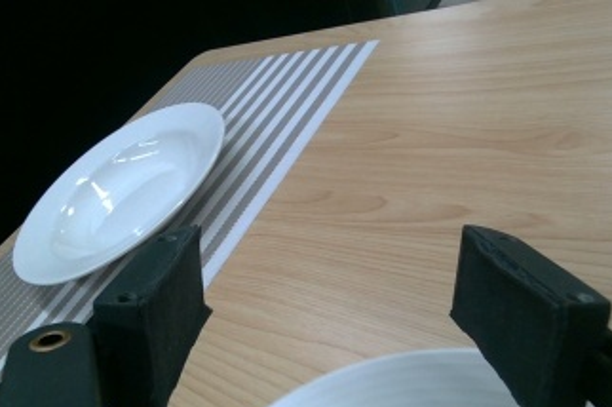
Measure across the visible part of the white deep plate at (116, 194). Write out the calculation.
Actual size ≈ 21.0 cm
Edge pixels: (16, 275), (220, 112)
Size in pixels = √((220 - 16)² + (275 - 112)²) = 261 px
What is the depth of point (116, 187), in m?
0.404
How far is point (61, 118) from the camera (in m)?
1.071
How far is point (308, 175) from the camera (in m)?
0.304
